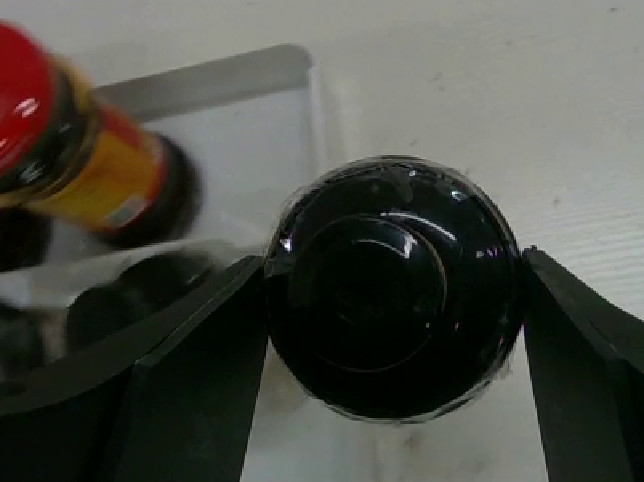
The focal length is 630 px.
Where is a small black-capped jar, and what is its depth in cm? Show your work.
Position in the image: (393, 260)
Edge pixels: (389, 157), (396, 421)
Size in pixels = sqrt((396 - 389)^2 + (421 - 157)^2) = 264 px
True size: about 5.6 cm
Distance = focal length * true size / size in pixels = 630 * 5.6 / 264 = 13.4 cm
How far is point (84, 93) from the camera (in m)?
0.255
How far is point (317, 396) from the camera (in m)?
0.131
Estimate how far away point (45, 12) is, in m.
0.412
